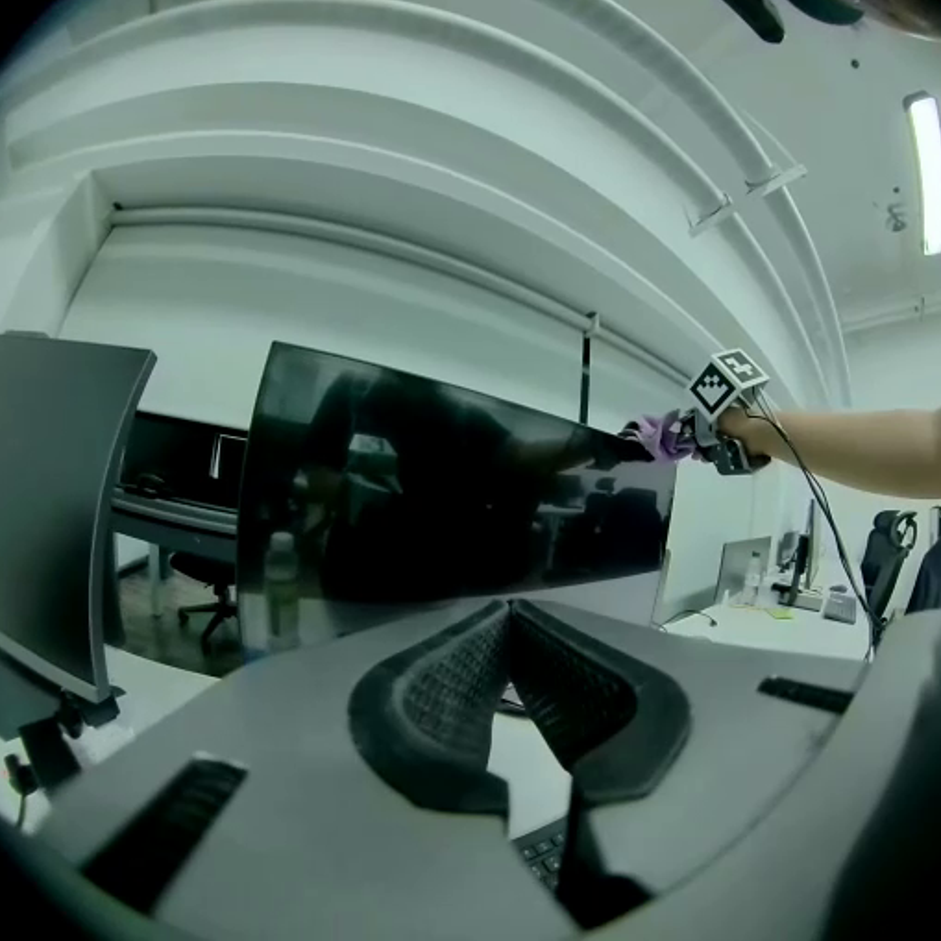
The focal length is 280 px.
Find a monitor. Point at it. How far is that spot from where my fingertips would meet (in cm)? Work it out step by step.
Where the fingertips would meet: pixel (529, 591), depth ≈ 11.0 cm
Monitor: pixel (413, 488), depth ≈ 27.1 cm
Ahead = object depth - fingertip depth = 27.1 - 11.0 = 16.1 cm
Right of the fingertips ≈ -10.5 cm
Down from the fingertips ≈ -2.8 cm
Total distance = √(ahead² + right² + down²) = √(16.1² + (-10.5)² + (-2.8)²) = 19.4 cm
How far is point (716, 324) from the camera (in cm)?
110.9
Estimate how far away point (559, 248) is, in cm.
69.3
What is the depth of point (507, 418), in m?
0.321
